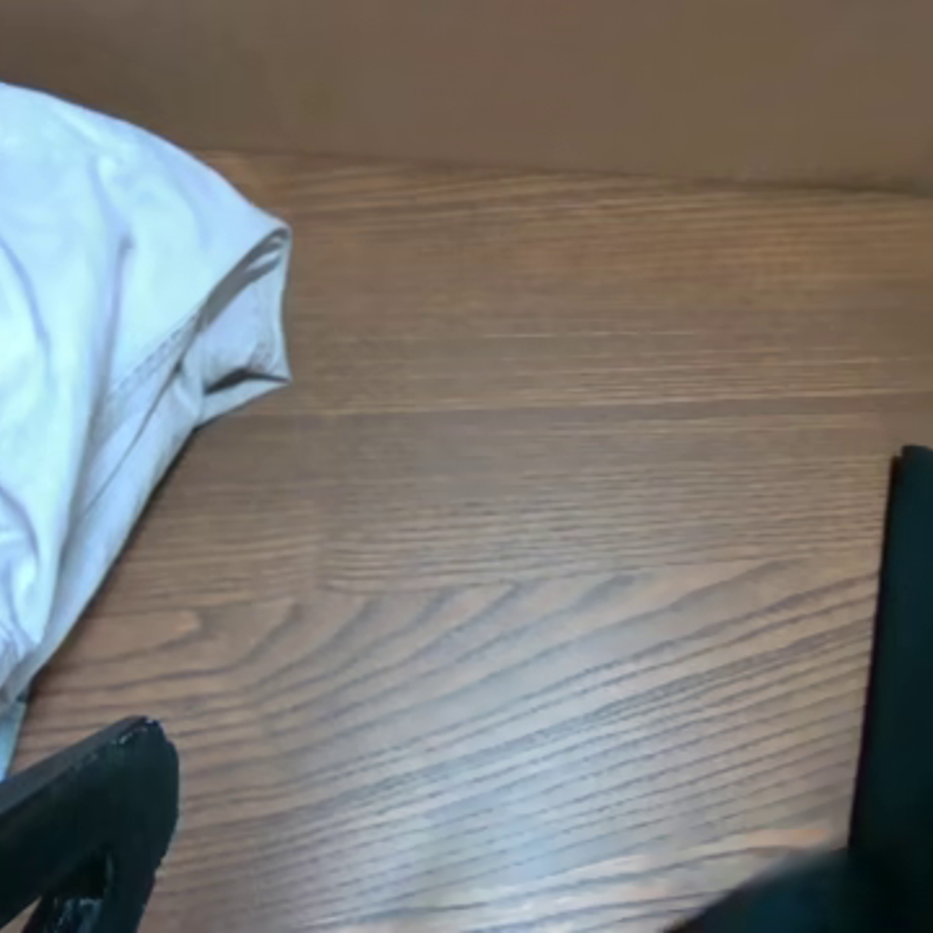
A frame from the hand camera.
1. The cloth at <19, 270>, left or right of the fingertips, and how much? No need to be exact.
Approximately 193mm left.
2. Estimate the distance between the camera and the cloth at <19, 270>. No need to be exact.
It's 286mm away.
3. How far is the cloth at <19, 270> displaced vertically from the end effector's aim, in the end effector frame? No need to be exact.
Estimate: 7mm up.
